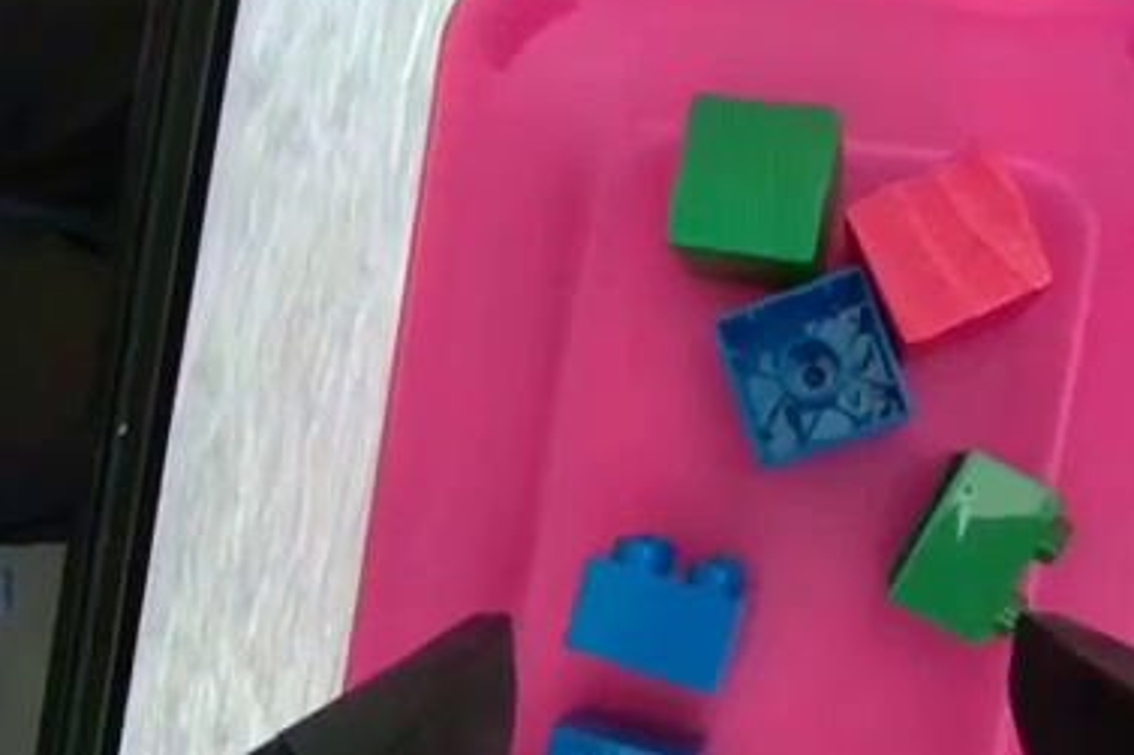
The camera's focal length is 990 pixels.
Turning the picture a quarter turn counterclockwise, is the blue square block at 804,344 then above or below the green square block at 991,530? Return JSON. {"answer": "below"}
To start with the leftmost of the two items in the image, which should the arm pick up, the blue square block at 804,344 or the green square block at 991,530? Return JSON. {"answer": "the blue square block"}
